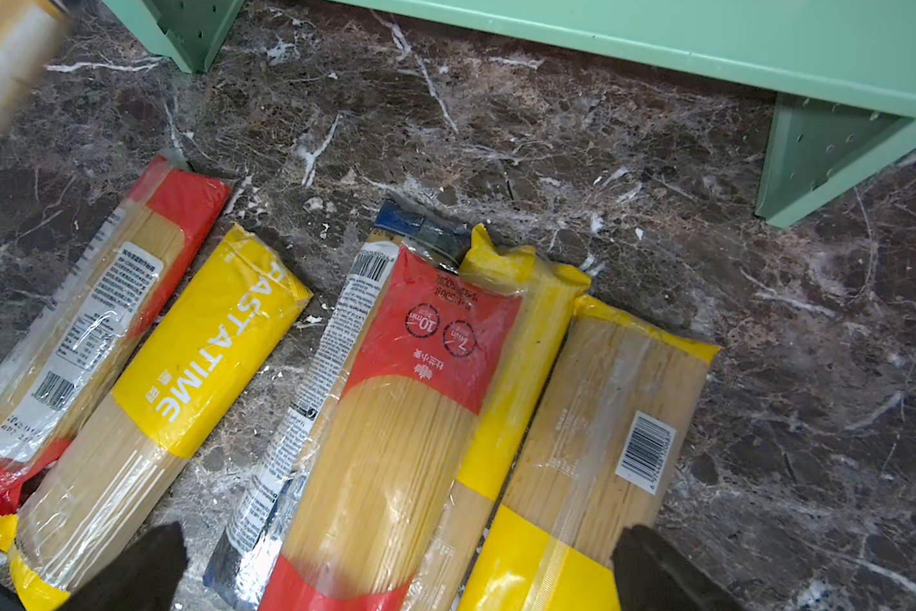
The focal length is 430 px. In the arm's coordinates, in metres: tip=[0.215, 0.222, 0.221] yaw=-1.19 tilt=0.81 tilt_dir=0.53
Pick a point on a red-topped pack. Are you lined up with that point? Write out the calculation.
Red-topped pack: pixel (400, 437)
Going straight down, the gripper lands at: (437, 494)
Gap right in the image ≈ -0.019 m
Gap up in the image ≈ 0.029 m
Image right, in the arm's axes = (cos(yaw), sin(yaw)) = (cos(-1.19), sin(-1.19)) = (0.372, -0.928)
Image up, in the arm's axes = (-sin(yaw), cos(yaw)) = (0.928, 0.372)
Move = gap right × image right + gap up × image up = -0.019 × (0.372, -0.928) + 0.029 × (0.928, 0.372) = (0.020, 0.028) m
Goal = tip + move = (0.215, 0.222) + (0.020, 0.028) = (0.235, 0.250) m
Length of the move = √(0.020² + 0.028²) = 0.034 m
Lined up (within 0.02 m)? 0.034 ≥ 0.02, so no
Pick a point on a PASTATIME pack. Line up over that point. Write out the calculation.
PASTATIME pack: pixel (197, 369)
Going straight down, the gripper lands at: (437, 494)
Gap right in the image ≈ -0.167 m
Gap up in the image ≈ 0.075 m
Image right, in the arm's axes = (cos(yaw), sin(yaw)) = (cos(-1.19), sin(-1.19)) = (0.372, -0.928)
Image up, in the arm's axes = (-sin(yaw), cos(yaw)) = (0.928, 0.372)
Move = gap right × image right + gap up × image up = -0.167 × (0.372, -0.928) + 0.075 × (0.928, 0.372) = (0.007, 0.183) m
Goal = tip + move = (0.215, 0.222) + (0.007, 0.183) = (0.222, 0.405) m
Length of the move = √(0.007² + 0.183²) = 0.183 m
Already lined up (within 0.02 m)? 0.183 ≥ 0.02, so no
